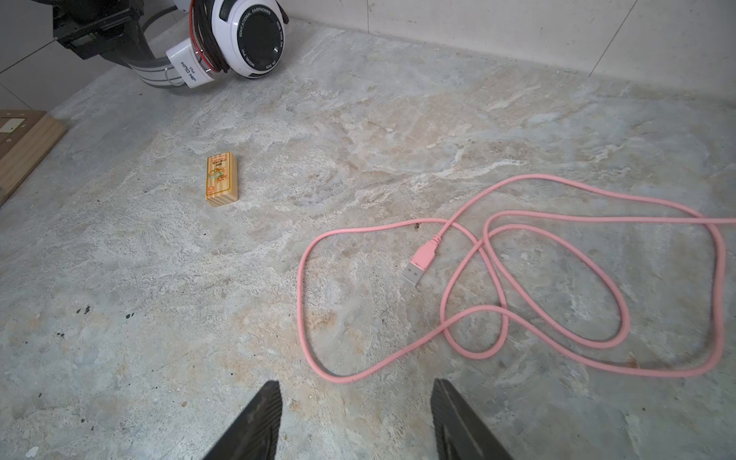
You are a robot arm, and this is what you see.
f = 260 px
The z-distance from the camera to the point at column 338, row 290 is 23cm.
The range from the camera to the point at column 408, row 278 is 22cm.
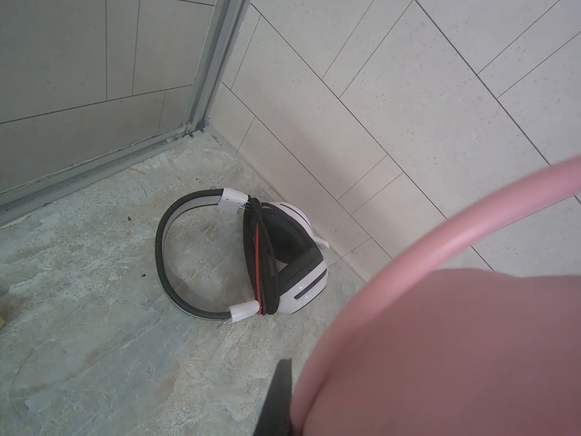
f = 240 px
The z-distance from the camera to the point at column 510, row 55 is 29cm.
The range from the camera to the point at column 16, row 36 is 22cm.
